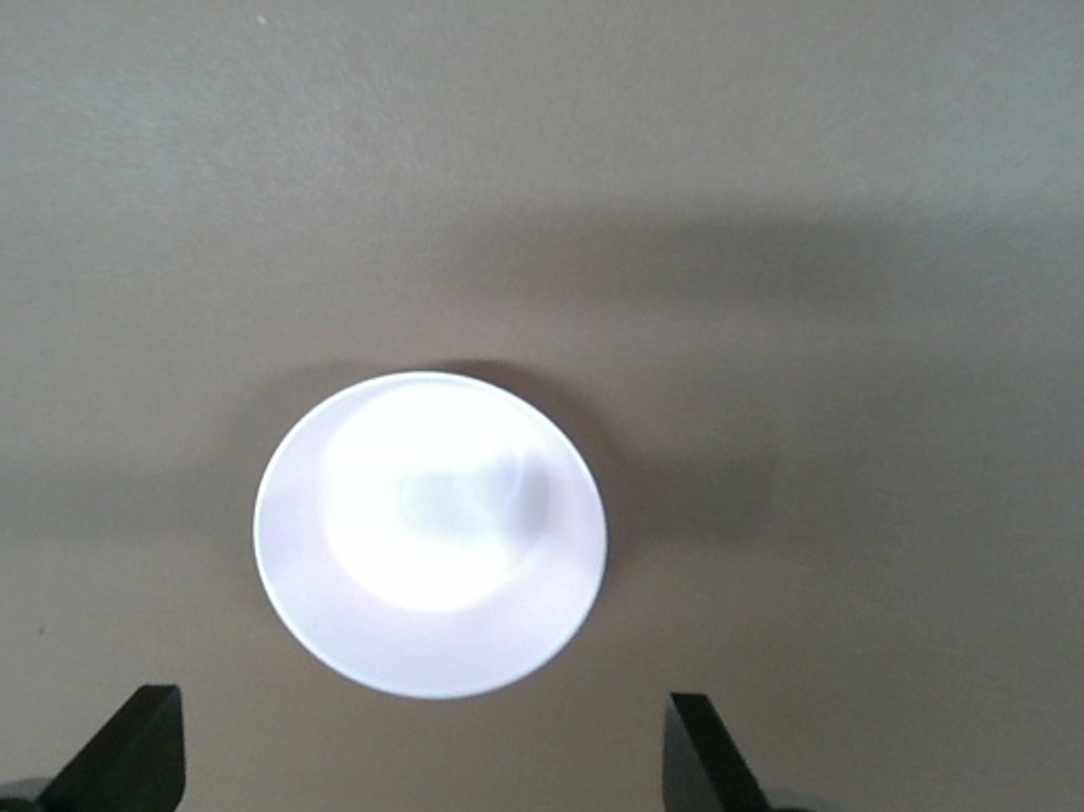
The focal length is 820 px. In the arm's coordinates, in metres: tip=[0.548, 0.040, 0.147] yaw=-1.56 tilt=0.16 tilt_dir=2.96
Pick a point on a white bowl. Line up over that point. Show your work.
White bowl: at (431, 522)
Spot straight below the gripper: (462, 494)
Offset right in the picture ≈ -0.012 m
Offset up in the picture ≈ -0.011 m
Picture right, in the arm's axes = (cos(yaw), sin(yaw)) = (cos(-1.56), sin(-1.56)) = (0.011, -1.000)
Picture up, in the arm's axes = (-sin(yaw), cos(yaw)) = (1.000, 0.011)
Move = offset right × picture right + offset up × picture up = -0.012 × (0.011, -1.000) + (-0.011) × (1.000, 0.011) = (-0.011, 0.012) m
Goal = tip + move = (0.548, 0.040) + (-0.011, 0.012) = (0.537, 0.052) m
Distance to move = √((-0.011)² + 0.012²) = 0.016 m
Lined up before the move (within 0.02 m)? 0.016 < 0.02, so yes
